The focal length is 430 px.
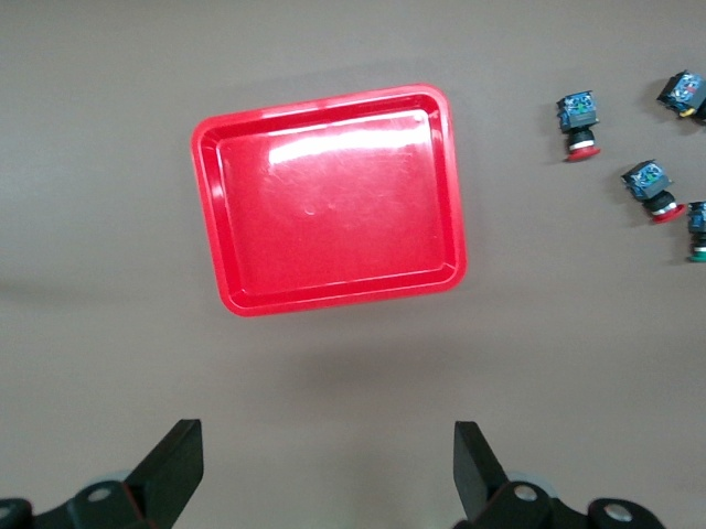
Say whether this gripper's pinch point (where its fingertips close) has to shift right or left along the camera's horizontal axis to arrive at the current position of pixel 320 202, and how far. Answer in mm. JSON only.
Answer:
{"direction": "left", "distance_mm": 38}

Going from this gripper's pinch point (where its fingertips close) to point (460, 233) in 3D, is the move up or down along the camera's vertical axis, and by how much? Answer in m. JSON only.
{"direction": "up", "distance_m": 0.109}

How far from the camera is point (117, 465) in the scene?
2.129ft

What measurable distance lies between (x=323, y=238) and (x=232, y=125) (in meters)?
0.18

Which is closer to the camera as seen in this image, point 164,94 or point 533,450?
point 164,94

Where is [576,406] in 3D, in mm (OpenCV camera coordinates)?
(315, 196, 608)

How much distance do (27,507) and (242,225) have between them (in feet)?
1.65

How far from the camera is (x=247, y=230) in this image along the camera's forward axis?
1.915ft

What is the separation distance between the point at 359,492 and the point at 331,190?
1.474ft

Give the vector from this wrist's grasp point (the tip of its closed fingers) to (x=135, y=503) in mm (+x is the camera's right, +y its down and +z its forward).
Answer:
(-44, -5, -61)

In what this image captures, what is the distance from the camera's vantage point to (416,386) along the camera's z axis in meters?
0.61

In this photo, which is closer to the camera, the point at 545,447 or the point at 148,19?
the point at 148,19

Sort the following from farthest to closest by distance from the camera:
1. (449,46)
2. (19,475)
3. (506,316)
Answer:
(19,475)
(506,316)
(449,46)

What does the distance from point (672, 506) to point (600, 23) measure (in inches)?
26.90

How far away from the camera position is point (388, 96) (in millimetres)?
528

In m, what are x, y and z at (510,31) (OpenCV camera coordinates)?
(0.194, -0.301, 0.535)

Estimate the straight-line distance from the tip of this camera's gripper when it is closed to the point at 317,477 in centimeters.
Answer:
54.1

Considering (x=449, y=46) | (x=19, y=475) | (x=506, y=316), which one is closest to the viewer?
(x=449, y=46)

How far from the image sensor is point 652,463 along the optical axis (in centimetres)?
61.7

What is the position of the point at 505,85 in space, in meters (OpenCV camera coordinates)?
(0.192, -0.236, 0.545)

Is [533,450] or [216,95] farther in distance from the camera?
[533,450]

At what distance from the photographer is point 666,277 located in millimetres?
577

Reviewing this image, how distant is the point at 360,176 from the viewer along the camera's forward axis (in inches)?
22.33

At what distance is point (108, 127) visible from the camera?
22.44 inches

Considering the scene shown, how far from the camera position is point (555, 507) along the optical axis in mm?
101

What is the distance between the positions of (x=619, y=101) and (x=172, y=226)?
2.015ft

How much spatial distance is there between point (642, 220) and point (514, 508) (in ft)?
1.95
